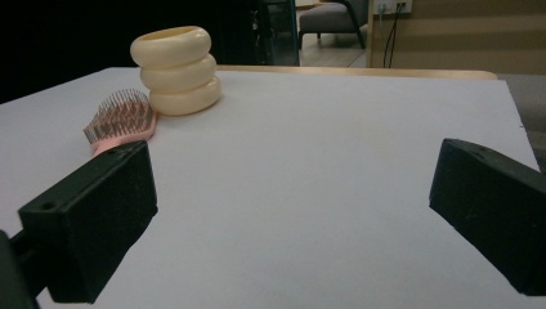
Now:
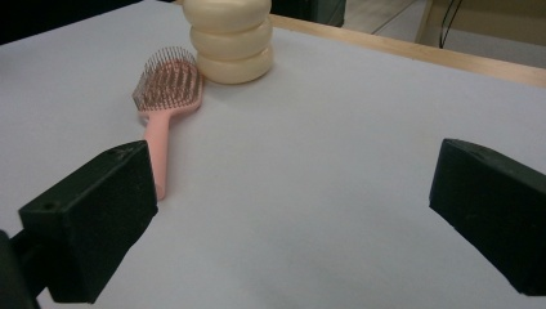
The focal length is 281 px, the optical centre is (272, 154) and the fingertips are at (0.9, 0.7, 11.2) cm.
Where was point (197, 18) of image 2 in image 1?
[145, 58]
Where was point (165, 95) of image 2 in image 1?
[117, 127]
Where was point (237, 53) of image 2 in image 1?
[185, 84]
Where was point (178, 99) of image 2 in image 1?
[130, 128]
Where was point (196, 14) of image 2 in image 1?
[143, 55]
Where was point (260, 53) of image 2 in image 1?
[207, 84]
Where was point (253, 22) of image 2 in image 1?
[195, 55]
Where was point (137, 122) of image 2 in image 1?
[88, 155]
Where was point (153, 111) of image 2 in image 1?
[105, 140]
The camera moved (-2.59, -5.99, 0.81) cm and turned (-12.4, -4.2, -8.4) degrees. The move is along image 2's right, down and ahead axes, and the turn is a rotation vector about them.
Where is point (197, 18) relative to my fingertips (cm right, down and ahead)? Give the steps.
In image 1: (145, 58)
Lens distortion: small
Without the rotation = (145, 58) rotated by (12.4, 4.2, 8.4) degrees = (178, -31)
Shift in y = -31 − 18 = -49 px
Pixels from centre = -31 − 154 = -185 px
Depth = (focal length × move down − pixels from centre × move ahead) ÷ shift = (281 × (-5.99) − (-185) × 0.81) ÷ (-49) = (-1683.19 − (-149.85)) ÷ (-49) = -1533.34 ÷ (-49) = 31.3 cm
Right of the camera = (x − centre x) × depth ÷ focal length = (197 − 272) × 31.3 ÷ 281 = -8.4 cm
Down from the camera = (y − centre y) × depth ÷ focal length = (18 − 154) × 31.3 ÷ 281 = -15.1 cm
Offset = (right, down, depth) − fingertips = (-8.4, -15.1, 31.3) − (0.9, 0.7, 11.2) = (-9.3, -15.8, 20.1) cm
Would closing now pinch that exact spot? no
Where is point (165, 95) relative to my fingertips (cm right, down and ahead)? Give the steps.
In image 1: (117, 127)
Lens distortion: small
Without the rotation = (117, 127) rotated by (12.4, 4.2, 8.4) degrees = (146, 44)
Shift in y = 44 − 95 = -51 px
Pixels from centre = 44 − 154 = -110 px
Depth = (focal length × move down − pixels from centre × move ahead) ÷ shift = (281 × (-5.99) − (-110) × 0.81) ÷ (-51) = (-1683.19 − (-89.1)) ÷ (-51) = -1594.09 ÷ (-51) = 31.3 cm
Right of the camera = (x − centre x) × depth ÷ focal length = (165 − 272) × 31.3 ÷ 281 = -11.9 cm
Down from the camera = (y − centre y) × depth ÷ focal length = (95 − 154) × 31.3 ÷ 281 = -6.6 cm
Offset = (right, down, depth) − fingertips = (-11.9, -6.6, 31.3) − (0.9, 0.7, 11.2) = (-12.8, -7.3, 20.1) cm
Would closing now pinch that exact spot? no
